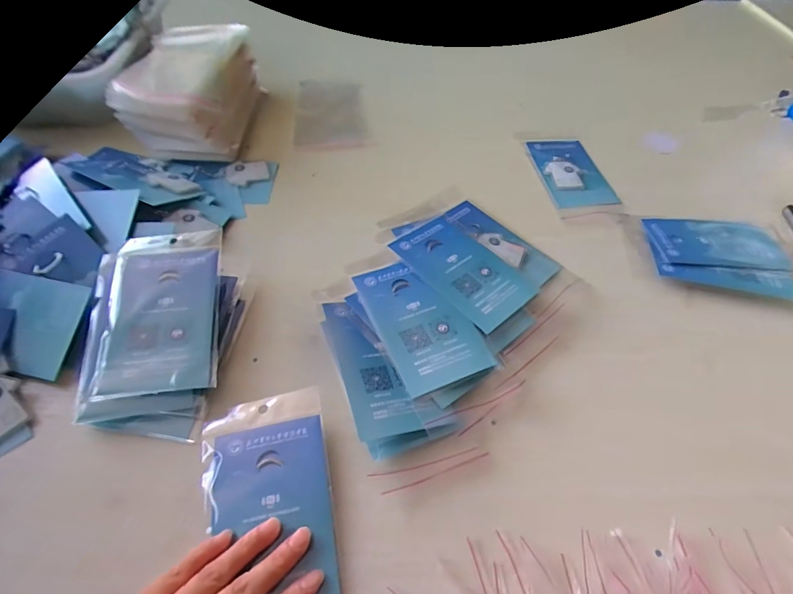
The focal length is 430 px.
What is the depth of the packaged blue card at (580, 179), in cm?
55.7
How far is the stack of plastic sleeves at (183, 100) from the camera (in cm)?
59.3
